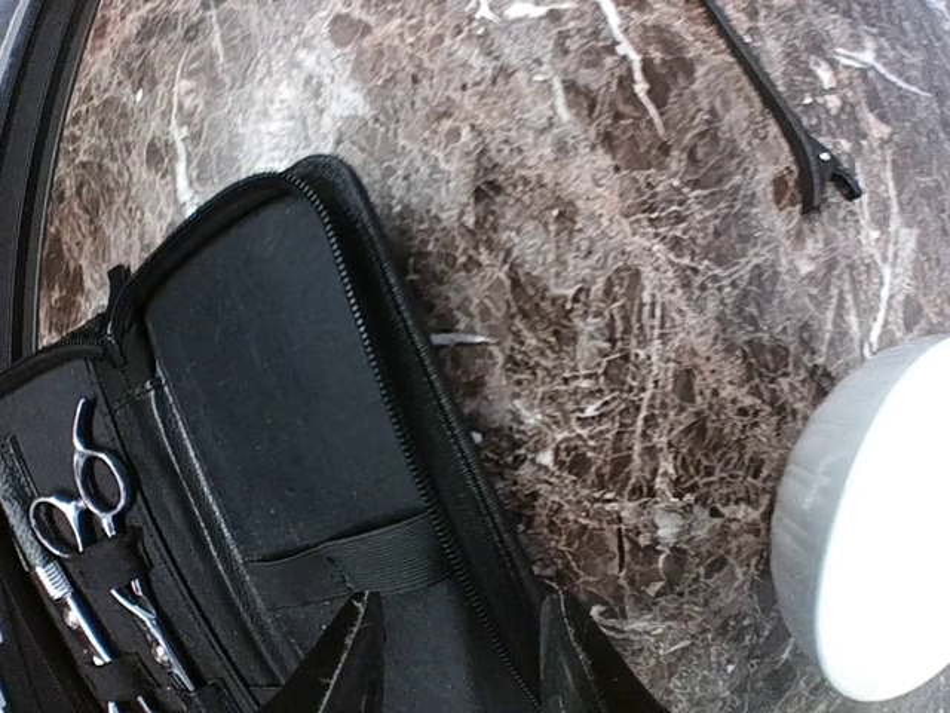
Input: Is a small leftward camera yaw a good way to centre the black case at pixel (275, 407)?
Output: Yes.
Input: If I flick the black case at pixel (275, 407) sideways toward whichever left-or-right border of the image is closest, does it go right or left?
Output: Left.
